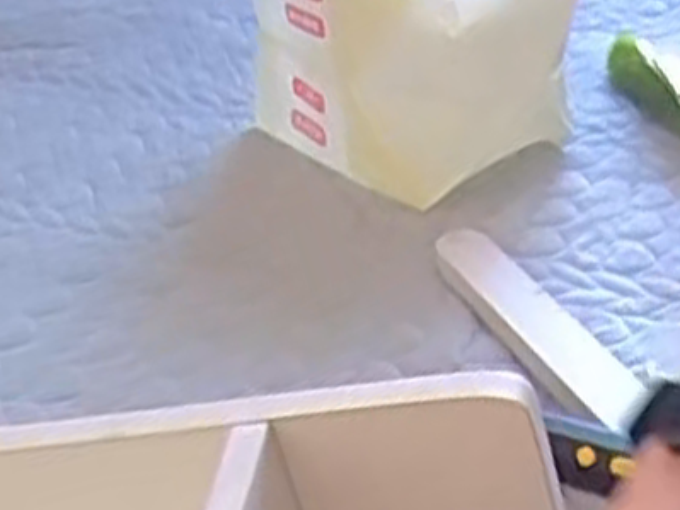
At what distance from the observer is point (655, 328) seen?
84.7 centimetres

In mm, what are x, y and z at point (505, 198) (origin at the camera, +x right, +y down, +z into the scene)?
(123, -42, 991)

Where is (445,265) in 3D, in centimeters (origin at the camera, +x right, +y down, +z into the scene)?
(7.6, 0.7, 95.4)

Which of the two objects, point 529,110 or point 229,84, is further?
point 229,84

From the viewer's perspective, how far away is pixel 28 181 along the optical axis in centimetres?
111.2

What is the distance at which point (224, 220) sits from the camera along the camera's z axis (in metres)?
1.026

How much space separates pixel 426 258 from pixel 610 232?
0.448ft

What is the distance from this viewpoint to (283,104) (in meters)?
1.122

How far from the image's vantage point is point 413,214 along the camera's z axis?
100.3cm

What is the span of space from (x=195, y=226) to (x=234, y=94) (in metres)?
0.244

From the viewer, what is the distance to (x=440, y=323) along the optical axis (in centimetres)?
88.4

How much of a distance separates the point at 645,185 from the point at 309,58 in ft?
0.917

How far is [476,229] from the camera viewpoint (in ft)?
3.186

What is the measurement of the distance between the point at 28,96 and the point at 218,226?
29.6 cm

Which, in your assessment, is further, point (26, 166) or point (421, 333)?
point (26, 166)

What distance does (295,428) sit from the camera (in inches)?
15.84

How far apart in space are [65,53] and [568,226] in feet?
1.850

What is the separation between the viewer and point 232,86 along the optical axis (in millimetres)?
1243

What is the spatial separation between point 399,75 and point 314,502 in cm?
59.2

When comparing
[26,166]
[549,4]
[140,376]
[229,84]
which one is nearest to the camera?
[140,376]

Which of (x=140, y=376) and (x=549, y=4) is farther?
(x=549, y=4)

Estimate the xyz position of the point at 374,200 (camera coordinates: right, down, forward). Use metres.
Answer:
(0.026, -0.042, 1.029)

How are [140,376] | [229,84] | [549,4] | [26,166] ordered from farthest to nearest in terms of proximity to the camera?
[229,84], [26,166], [549,4], [140,376]
